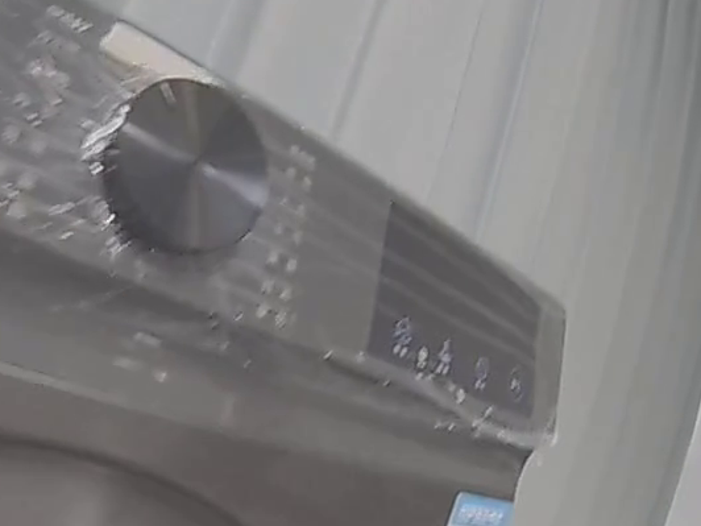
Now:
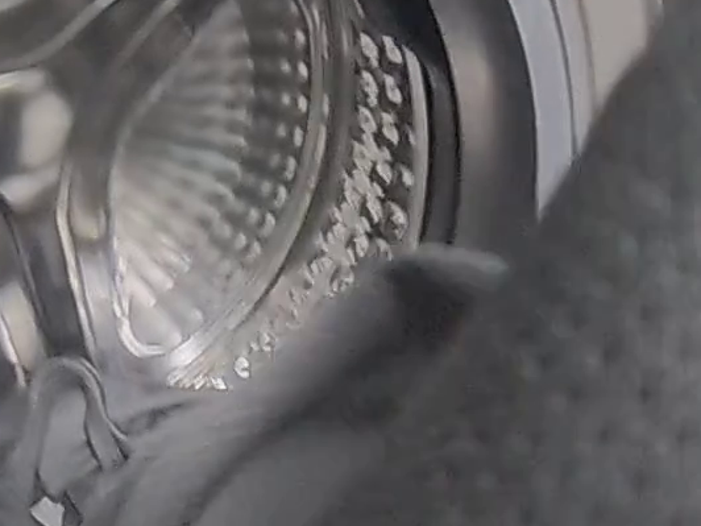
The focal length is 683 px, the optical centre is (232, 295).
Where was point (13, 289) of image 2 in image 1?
out of view
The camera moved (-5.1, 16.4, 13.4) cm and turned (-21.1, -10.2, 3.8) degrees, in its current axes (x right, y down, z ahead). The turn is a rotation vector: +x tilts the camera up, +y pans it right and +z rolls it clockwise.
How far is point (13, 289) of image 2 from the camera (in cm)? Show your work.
Same point in image 1: out of view, so can't triangulate
Estimated depth ~ 46.3 cm
